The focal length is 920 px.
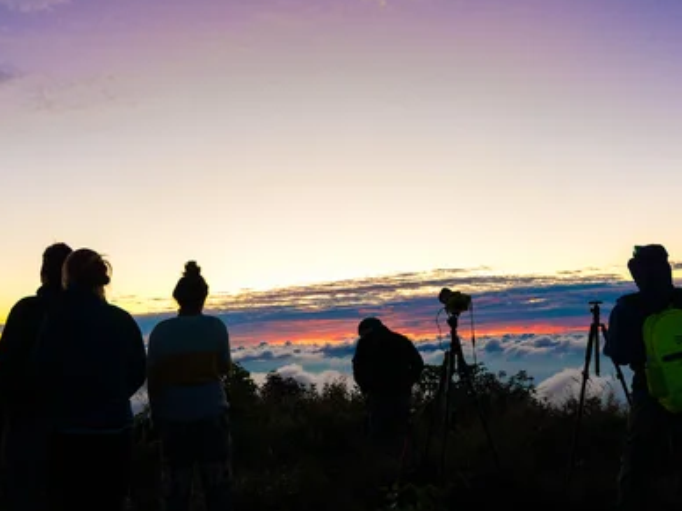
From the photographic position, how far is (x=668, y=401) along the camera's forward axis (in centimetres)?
698

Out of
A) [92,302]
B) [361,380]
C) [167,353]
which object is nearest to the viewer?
[92,302]

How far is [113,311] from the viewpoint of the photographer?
5556 millimetres

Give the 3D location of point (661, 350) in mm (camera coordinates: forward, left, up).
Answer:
(6964, -2426, -718)

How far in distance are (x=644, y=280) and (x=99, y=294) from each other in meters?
4.25

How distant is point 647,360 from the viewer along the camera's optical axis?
23.3ft

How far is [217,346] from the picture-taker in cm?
672

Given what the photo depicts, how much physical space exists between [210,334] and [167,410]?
2.02 ft

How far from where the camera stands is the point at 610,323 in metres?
7.36

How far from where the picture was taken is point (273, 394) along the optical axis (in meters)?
18.1

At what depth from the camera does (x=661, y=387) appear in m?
6.99

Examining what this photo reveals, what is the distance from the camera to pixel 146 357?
20.2 ft

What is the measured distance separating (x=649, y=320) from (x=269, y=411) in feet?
28.8

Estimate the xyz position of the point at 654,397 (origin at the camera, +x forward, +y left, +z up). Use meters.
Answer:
(7.17, -2.44, -1.11)

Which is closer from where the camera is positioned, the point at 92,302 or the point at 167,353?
the point at 92,302

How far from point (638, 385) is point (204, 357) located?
3.41m

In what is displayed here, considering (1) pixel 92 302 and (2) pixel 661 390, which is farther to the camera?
(2) pixel 661 390

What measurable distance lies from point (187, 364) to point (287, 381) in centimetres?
1212

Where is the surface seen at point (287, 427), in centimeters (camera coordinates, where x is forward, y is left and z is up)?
(1372, 80, -257)

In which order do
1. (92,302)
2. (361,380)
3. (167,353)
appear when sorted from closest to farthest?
(92,302) < (167,353) < (361,380)

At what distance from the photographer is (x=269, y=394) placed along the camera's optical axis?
1803cm

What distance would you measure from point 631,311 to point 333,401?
10.1 metres
